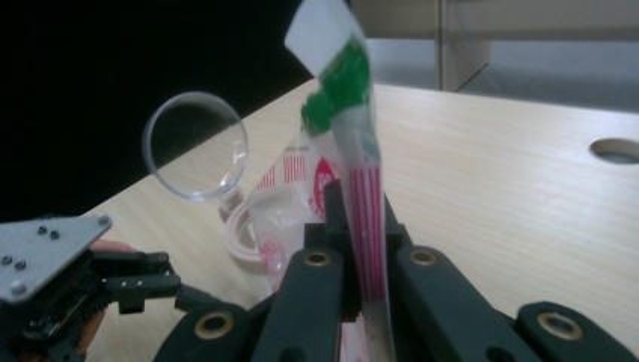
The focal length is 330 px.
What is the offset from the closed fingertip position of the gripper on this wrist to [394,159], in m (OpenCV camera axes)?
(0.088, -0.034, 0.310)

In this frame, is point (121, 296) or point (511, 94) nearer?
point (121, 296)

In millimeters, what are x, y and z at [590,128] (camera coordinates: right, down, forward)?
(319, -61, 382)

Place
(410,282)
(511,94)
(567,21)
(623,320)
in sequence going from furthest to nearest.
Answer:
(511,94), (567,21), (623,320), (410,282)

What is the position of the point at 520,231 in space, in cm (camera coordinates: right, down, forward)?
(18.2, 4.6, 29.3)

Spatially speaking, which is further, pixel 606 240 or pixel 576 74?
pixel 576 74

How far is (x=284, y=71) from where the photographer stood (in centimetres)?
105.7

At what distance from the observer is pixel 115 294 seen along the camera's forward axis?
223 mm

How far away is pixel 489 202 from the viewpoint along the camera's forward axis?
32.8cm

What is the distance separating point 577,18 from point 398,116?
4.086 ft

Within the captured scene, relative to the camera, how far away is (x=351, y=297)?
7.9cm

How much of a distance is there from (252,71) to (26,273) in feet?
2.950

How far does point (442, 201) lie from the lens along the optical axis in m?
0.345

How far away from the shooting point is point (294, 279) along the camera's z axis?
0.213ft

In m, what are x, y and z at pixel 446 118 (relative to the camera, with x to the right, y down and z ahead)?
(0.185, -0.090, 0.471)

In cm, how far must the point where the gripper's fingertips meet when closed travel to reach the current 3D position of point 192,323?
6.7

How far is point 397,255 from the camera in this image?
2.86 inches

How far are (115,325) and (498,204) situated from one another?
0.392 meters

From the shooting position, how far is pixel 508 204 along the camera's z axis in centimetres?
32.1

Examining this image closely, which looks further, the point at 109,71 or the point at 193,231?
the point at 109,71

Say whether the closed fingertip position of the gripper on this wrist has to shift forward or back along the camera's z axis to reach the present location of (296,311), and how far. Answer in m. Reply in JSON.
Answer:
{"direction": "back", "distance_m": 0.056}

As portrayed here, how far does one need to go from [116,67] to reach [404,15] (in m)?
1.389

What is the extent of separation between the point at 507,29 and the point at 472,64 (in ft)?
1.350

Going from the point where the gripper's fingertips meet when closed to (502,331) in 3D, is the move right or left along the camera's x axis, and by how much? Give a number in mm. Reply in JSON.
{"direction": "right", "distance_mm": 20}

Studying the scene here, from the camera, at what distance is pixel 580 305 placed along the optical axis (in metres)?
0.233

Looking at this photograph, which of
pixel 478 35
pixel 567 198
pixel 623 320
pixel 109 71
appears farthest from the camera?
pixel 478 35

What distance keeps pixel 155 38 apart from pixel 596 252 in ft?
2.968
